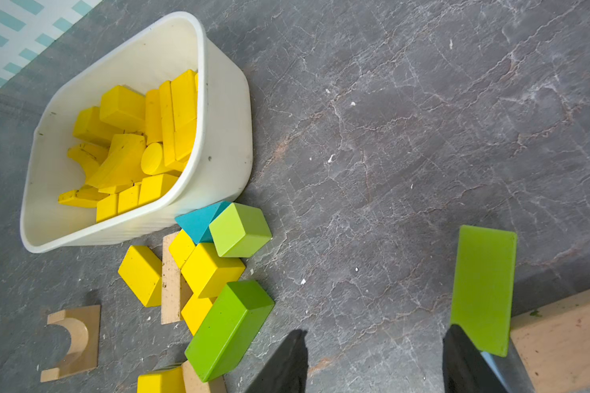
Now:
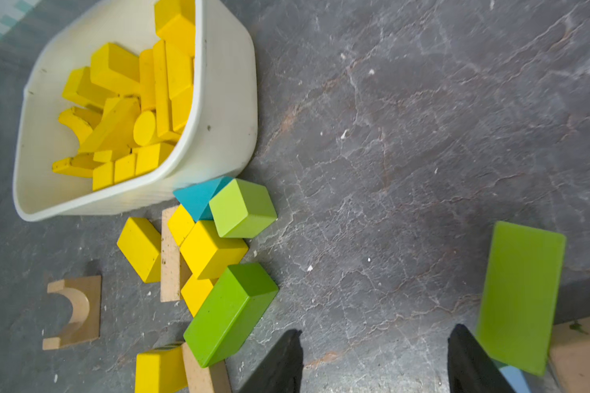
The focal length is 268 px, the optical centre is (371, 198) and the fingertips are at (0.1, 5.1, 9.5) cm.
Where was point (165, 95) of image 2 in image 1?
[171, 129]
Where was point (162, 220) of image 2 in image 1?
[163, 246]
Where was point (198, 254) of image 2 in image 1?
[199, 275]
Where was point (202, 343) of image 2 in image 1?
[202, 359]
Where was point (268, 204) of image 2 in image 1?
[263, 225]
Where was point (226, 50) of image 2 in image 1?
[224, 90]
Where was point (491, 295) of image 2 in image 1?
[459, 291]
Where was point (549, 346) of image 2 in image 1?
[509, 329]
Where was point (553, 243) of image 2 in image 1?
[507, 240]
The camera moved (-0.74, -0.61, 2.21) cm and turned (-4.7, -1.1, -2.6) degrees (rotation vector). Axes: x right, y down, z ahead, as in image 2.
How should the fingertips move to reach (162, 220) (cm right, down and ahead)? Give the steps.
In image 1: (163, 246)
Lens distortion: small
Corrected for the turn = (163, 246) rotated by (4.7, 1.1, 2.6) degrees = (172, 214)
Parallax in x = 172 − 162 = 10 px
Pixels from centre = 172 − 371 = -199 px
Depth = (focal length × move right − pixels from centre × move ahead) / parallax = (268 × (-0.74) − (-199) × 2.21) / 10 = (-198.32 − (-439.79)) / 10 = 241.47 / 10 = 24.1 cm
Right of the camera = (x − centre x) × depth / focal length = (162 − 371) × 24.1 / 268 = -18.8 cm
Down from the camera = (y − centre y) × depth / focal length = (220 − 198) × 24.1 / 268 = 2.0 cm
From the fingertips = (right, down, depth) − fingertips = (-18.8, 2.0, 24.1) − (0.1, 5.1, 9.5) = (-18.9, -3.1, 14.6) cm
If I closed now, would that point be between the fingertips? no
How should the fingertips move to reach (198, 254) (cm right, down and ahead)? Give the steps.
In image 1: (199, 275)
Lens distortion: small, but non-square pixels can throw off triangulation
Depth by eye ≈ 19.8 cm
Right of the camera ≈ -12.8 cm
Down from the camera ≈ 3.9 cm
From the fingertips = (right, down, depth) − fingertips = (-12.8, 3.9, 19.8) − (0.1, 5.1, 9.5) = (-12.9, -1.2, 10.3) cm
If I closed now, would that point be between the fingertips? no
